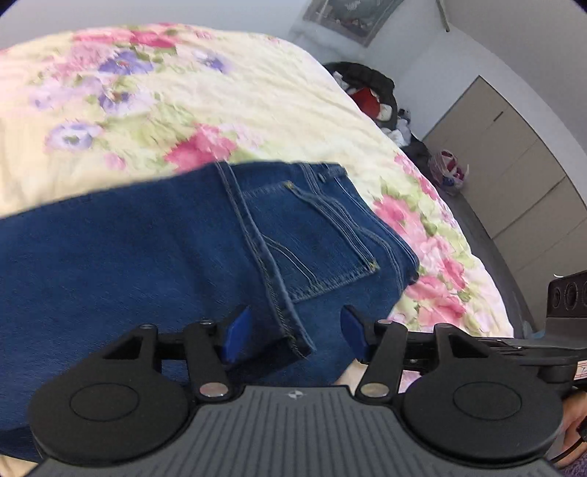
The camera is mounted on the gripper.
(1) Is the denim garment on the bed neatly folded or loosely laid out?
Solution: It is loosely laid out, with part of it bunched and folded over.
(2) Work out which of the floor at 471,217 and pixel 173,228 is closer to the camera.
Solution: Pixel 173,228
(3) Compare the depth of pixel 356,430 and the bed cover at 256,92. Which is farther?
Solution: The bed cover at 256,92
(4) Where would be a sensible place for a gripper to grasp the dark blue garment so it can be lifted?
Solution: By a raised fold or edge
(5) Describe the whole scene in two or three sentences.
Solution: A dark blue denim garment lies across a bed covered in a pale fabric printed with pink and purple flowers. Black gripper parts reach in along the bottom of the view. Beyond the bed there is a grey floor with a pile of dark and mixed-colour items on it.
